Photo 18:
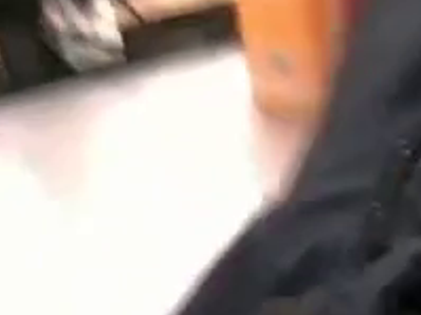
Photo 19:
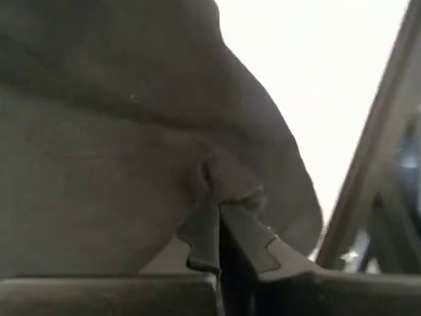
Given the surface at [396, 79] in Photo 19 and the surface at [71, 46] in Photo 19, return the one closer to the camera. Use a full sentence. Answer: Comparing the surface at [396, 79] in Photo 19 with the surface at [71, 46] in Photo 19, the nearer to the camera is the surface at [71, 46] in Photo 19.
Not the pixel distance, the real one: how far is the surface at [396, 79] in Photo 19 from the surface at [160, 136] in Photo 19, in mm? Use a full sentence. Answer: The real-world distance between the surface at [396, 79] in Photo 19 and the surface at [160, 136] in Photo 19 is approximately 106mm.
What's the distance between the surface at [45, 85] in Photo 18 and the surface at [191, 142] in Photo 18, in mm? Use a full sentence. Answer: The real-world distance between the surface at [45, 85] in Photo 18 and the surface at [191, 142] in Photo 18 is approximately 185mm.
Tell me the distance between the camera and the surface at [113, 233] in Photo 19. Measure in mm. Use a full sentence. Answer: The distance between the camera and the surface at [113, 233] in Photo 19 comes out to 132mm.
